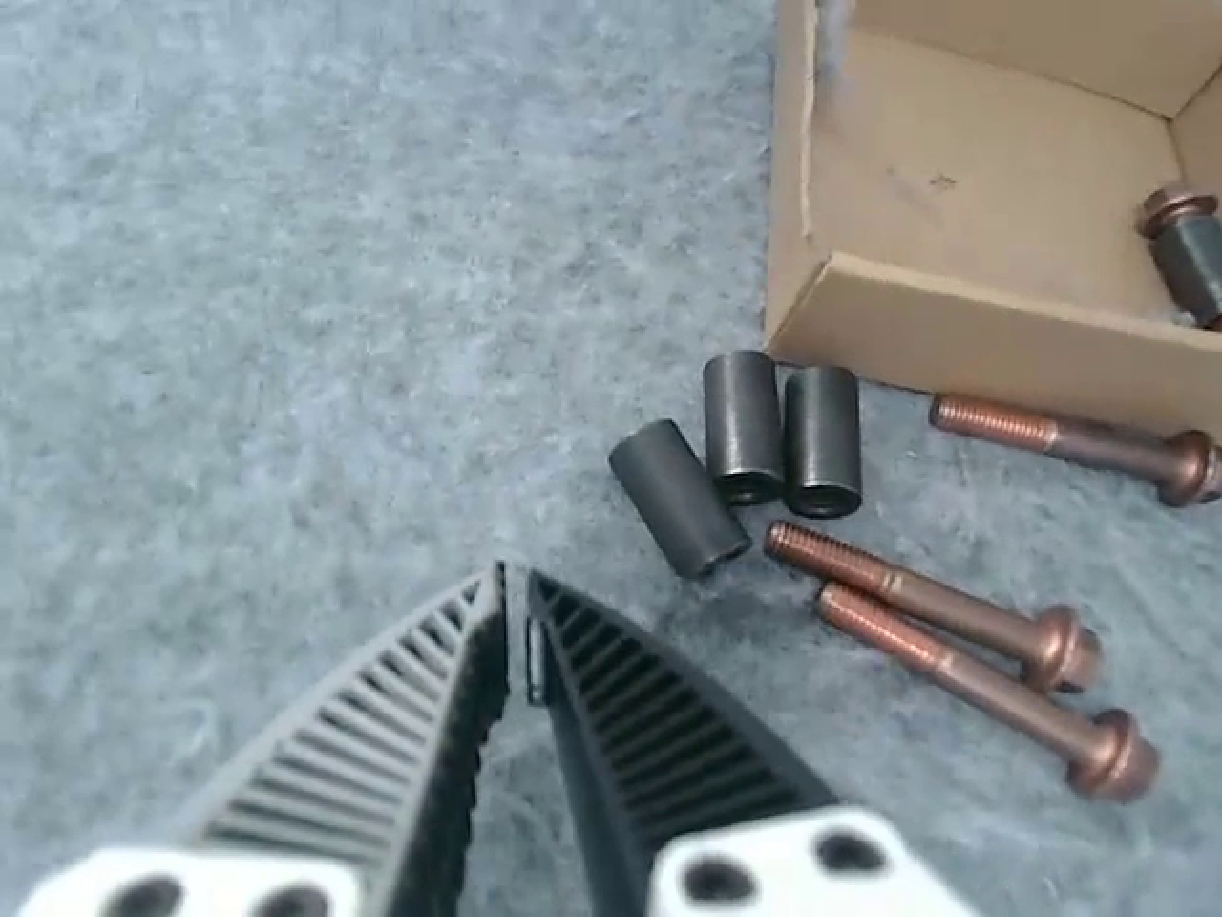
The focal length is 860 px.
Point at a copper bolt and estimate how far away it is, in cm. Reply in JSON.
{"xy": [1114, 763], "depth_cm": 17.6}
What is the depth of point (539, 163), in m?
0.230
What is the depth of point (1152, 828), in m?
0.183
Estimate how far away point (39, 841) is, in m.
0.155
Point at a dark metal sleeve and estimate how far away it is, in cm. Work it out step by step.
Position in the image: (694, 526)
Opposite edges: (634, 435), (717, 563)
Size in the image = √((717 - 634)² + (563 - 435)²) = 153 px
Real size ≈ 3.2 cm
Depth = focal length × real size / size in the image = 860 × 3.2 / 153 = 18.0 cm
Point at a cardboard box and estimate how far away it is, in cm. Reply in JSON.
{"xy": [957, 249], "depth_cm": 25.8}
